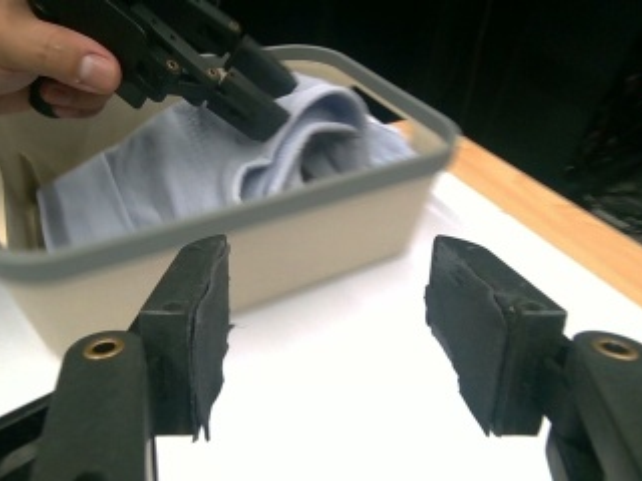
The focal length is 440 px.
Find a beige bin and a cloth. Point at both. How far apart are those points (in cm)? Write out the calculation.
Beige bin: at (317, 231), depth ≈ 24.9 cm
Cloth: at (187, 167), depth ≈ 27.5 cm
Gap in the image plane ≈ 9.0 cm
Depth gap = 27.5 - 24.9 = 2.6 cm
Straight-line distance = √(gap in the image plane² + depth gap²) = √(9.0² + 2.6²) = 9.4 cm
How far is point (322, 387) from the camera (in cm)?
23.0
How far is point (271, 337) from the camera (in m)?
0.25
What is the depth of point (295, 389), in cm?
22.8
